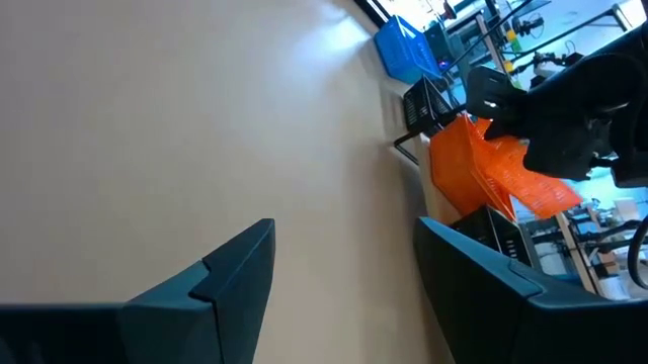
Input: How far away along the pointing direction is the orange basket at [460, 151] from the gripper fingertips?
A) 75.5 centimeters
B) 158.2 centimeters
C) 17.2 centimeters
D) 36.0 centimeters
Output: D) 36.0 centimeters
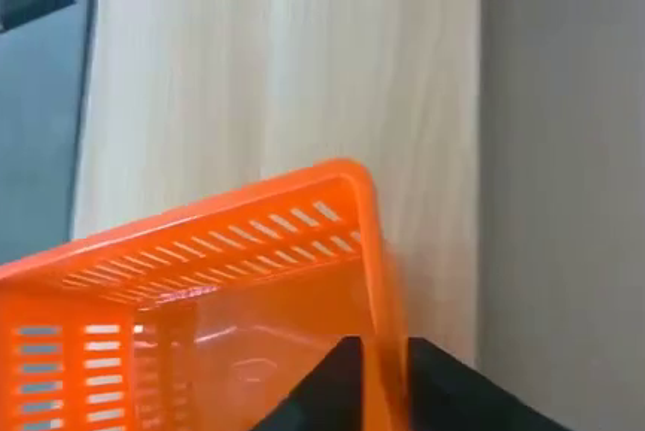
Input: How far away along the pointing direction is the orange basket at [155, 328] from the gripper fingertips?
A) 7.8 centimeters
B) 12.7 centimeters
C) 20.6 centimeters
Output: A) 7.8 centimeters
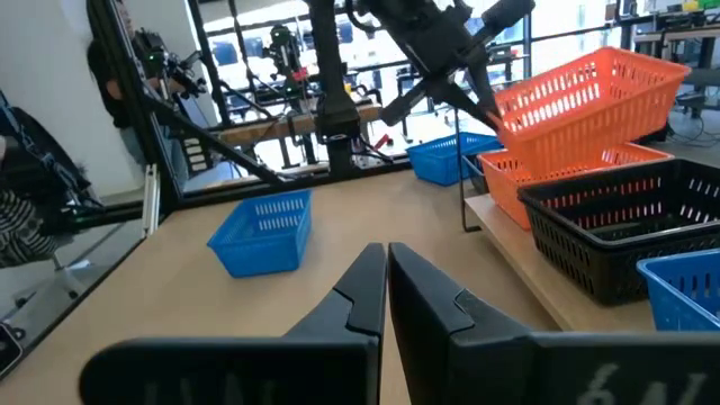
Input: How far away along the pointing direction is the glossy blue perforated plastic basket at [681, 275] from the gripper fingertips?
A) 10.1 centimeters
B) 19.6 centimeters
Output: A) 10.1 centimeters
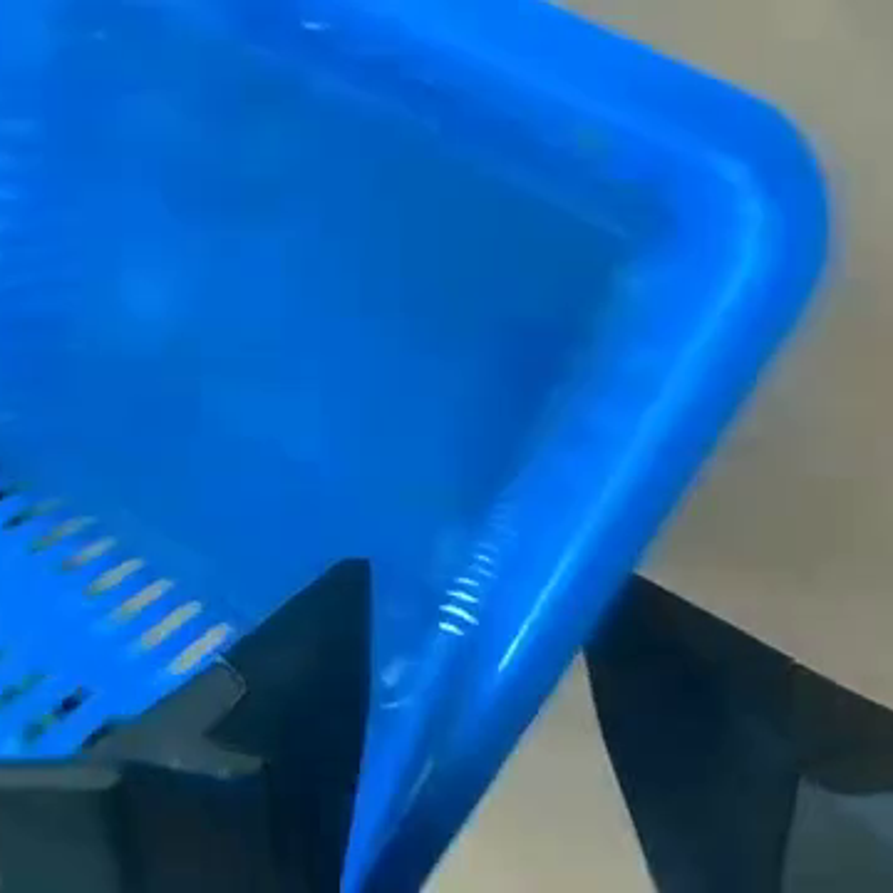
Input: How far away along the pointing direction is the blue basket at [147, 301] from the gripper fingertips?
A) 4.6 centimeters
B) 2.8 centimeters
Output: A) 4.6 centimeters
